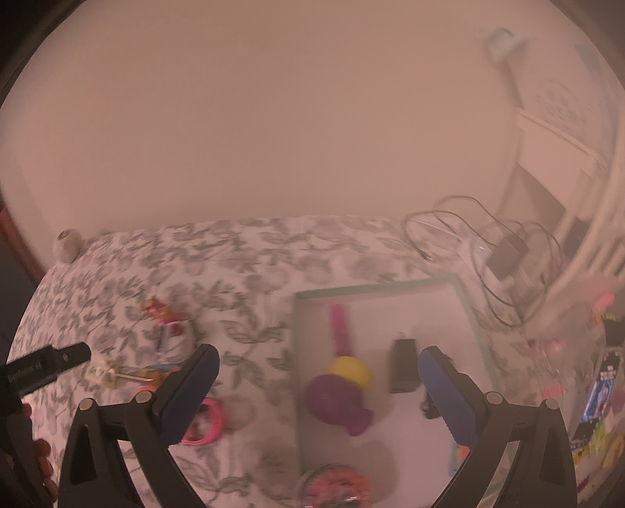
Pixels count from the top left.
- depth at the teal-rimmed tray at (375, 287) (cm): 30.6
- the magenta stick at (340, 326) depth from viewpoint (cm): 28.4
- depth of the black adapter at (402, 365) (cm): 21.6
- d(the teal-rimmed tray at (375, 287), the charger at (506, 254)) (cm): 20.7
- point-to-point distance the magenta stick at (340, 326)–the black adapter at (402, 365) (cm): 9.3
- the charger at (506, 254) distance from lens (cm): 26.8
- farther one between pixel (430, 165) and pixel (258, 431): pixel (430, 165)
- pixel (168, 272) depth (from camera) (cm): 37.4
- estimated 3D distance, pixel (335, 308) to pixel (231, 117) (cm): 37.3
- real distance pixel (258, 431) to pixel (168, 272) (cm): 31.0
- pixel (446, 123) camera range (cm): 33.2
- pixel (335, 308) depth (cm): 30.2
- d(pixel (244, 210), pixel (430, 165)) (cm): 39.4
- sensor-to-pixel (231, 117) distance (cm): 34.6
